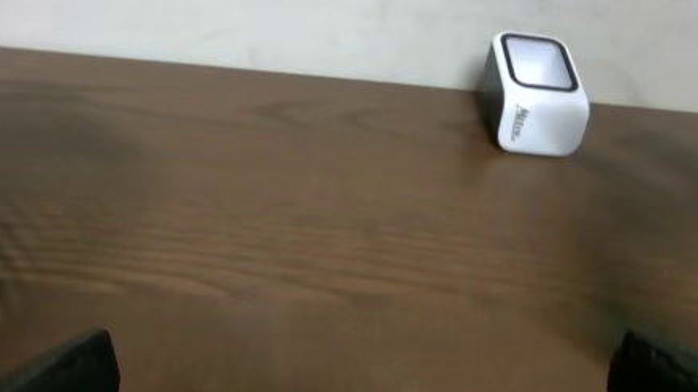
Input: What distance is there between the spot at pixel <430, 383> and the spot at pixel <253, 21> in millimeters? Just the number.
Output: 433
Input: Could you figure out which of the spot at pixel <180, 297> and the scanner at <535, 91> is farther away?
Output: scanner at <535, 91>
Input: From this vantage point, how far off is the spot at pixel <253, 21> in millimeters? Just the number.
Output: 565
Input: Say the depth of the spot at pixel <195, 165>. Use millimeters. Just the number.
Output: 430
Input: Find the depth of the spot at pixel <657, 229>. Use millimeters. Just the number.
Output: 439
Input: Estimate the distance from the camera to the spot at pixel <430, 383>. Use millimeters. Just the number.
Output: 291
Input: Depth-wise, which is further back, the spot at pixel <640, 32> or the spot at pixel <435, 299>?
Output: spot at pixel <640, 32>
